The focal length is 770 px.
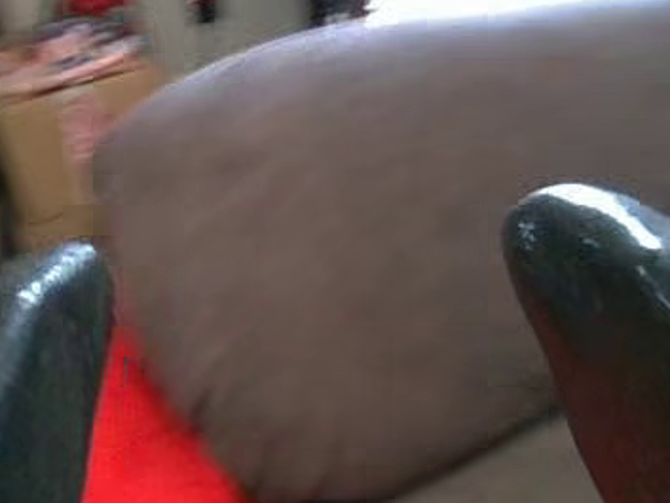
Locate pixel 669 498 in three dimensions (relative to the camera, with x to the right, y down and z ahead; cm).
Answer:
(3.0, 2.3, 7.3)

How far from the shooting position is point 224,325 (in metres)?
0.335

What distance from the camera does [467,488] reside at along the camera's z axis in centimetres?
34.5

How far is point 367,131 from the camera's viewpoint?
381mm

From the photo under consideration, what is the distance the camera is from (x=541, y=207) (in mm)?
98

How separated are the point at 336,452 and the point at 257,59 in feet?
0.755

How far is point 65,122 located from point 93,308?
101.5cm

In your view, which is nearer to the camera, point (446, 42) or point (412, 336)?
point (412, 336)

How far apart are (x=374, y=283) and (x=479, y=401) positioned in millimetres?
71

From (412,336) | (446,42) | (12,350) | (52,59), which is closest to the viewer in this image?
(12,350)

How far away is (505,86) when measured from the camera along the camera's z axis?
0.410 m

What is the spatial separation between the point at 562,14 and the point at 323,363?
277 mm

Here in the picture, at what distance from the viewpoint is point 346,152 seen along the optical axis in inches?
14.67

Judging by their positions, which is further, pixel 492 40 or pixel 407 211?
pixel 492 40

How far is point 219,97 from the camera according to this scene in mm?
411

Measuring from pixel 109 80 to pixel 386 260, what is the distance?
80.1 centimetres

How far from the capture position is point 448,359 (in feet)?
1.130

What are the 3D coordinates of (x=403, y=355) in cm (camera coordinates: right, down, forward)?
(2.9, 4.6, 33.8)

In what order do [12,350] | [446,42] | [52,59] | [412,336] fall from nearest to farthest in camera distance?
1. [12,350]
2. [412,336]
3. [446,42]
4. [52,59]

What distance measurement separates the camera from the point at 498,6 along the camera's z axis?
0.499 metres

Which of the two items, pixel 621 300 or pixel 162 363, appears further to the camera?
pixel 162 363

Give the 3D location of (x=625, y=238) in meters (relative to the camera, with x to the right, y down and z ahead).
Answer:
(0.029, -0.001, 0.081)

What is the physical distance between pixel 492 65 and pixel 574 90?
4.3cm
